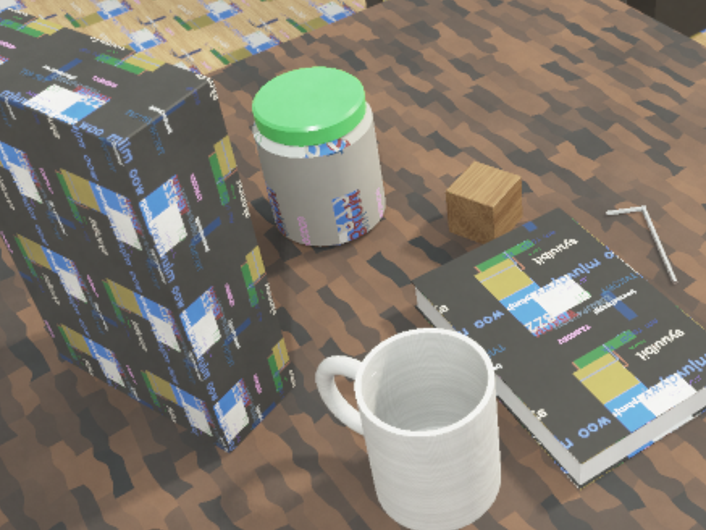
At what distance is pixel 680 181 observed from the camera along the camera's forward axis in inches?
27.95

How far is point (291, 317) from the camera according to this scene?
2.182 ft

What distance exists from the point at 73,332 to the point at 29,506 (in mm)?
102

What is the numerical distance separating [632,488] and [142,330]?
0.276 meters

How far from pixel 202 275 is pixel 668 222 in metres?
0.337

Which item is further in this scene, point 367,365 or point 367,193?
point 367,193

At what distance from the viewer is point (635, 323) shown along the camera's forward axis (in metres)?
0.586

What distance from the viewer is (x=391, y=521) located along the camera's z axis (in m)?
0.543

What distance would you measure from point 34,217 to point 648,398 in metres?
0.342

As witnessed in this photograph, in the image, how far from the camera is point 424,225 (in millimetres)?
713

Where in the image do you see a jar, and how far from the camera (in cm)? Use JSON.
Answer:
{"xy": [319, 155], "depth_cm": 65.1}

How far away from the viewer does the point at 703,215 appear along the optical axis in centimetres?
68.1

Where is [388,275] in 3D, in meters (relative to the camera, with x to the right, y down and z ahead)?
(0.024, 0.007, 0.681)

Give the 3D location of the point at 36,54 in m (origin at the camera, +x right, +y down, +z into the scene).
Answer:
(-0.152, -0.102, 0.509)

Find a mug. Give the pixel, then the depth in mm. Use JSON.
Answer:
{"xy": [424, 398], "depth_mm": 561}

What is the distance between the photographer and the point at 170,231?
48.7 cm

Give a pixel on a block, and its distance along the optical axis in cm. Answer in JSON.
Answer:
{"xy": [483, 202], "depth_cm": 66.4}

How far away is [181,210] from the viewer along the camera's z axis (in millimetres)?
488

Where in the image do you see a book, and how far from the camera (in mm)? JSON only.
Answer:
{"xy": [579, 343], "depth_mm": 582}
